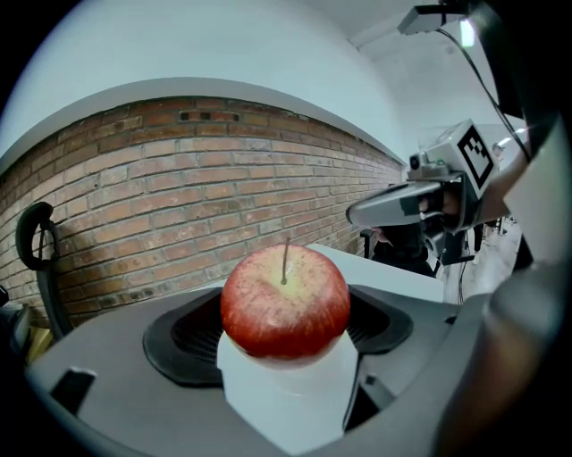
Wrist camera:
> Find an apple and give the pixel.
<283, 304>
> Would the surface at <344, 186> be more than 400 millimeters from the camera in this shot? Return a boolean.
true
